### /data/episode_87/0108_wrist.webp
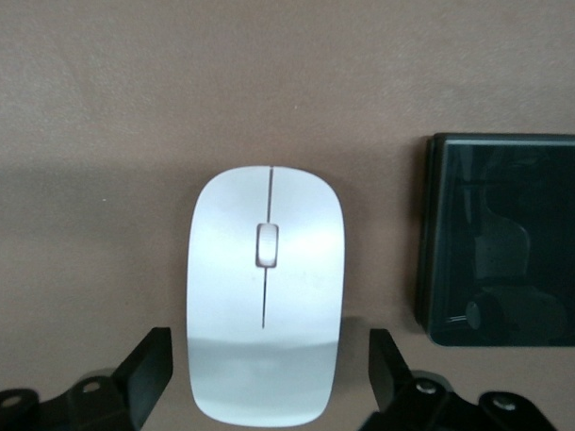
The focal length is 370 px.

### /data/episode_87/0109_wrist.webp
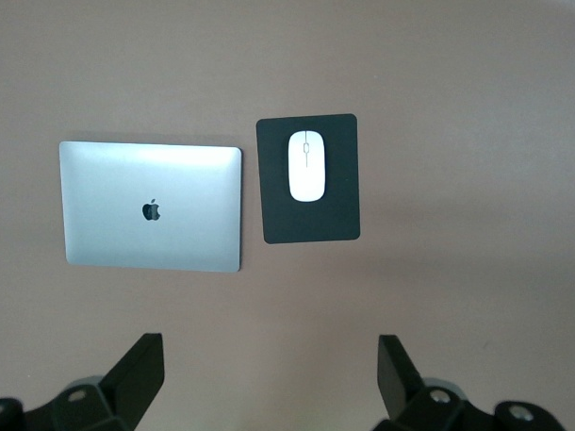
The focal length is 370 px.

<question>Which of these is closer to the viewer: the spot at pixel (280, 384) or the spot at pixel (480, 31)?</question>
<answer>the spot at pixel (480, 31)</answer>
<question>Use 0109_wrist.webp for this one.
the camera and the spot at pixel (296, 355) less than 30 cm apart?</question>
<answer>no</answer>
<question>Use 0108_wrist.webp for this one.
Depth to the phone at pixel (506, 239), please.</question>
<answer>13.1 cm</answer>
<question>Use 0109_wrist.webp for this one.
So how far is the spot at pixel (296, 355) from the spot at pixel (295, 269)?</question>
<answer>16.3 cm</answer>
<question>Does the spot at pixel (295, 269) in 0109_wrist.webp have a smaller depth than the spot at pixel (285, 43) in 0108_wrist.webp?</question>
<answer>no</answer>
